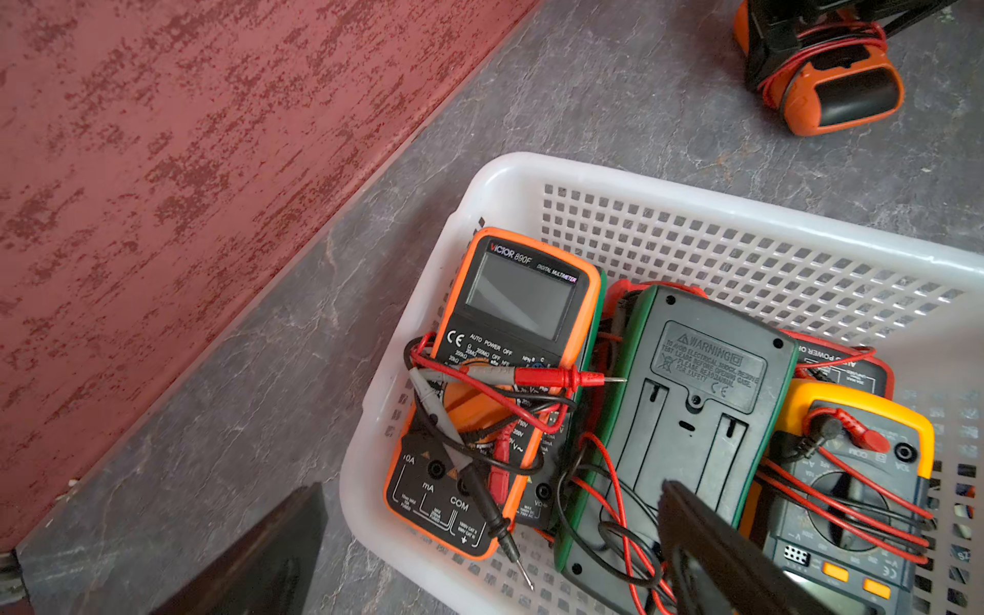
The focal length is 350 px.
Tell me whether the jaws would still fall short of the white basket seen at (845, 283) once pushed 33 cm along their axis. Reply YES or NO.
NO
How far apart sideways are the gripper tips and the white basket, and in what direction? A rough figure will do.
right 23 cm
camera to the multimeter seen at (520, 308) distance pls
A rough figure will do.
20 cm
left/right distance from the fingertips to the multimeter seen at (520, 308)
A rough figure will do.
right 2 cm
